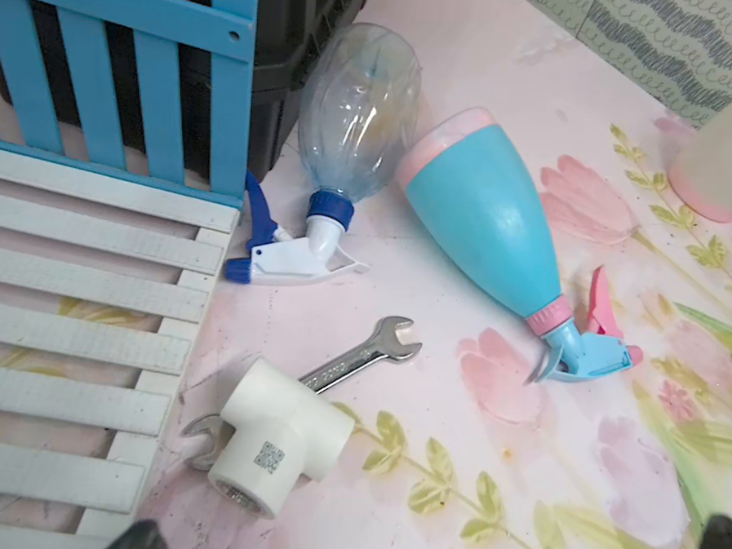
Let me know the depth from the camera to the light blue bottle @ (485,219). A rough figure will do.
0.36 m.
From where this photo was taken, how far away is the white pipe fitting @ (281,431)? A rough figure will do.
0.28 m.
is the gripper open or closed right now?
open, tips wide apart
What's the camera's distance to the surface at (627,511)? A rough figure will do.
0.33 m.
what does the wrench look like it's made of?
shiny metal, probably steel
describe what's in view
Two spray bottles, a wrench and a white T-shaped pipe fitting lie on a pink floral surface next to a blue and white slatted item and a black container.
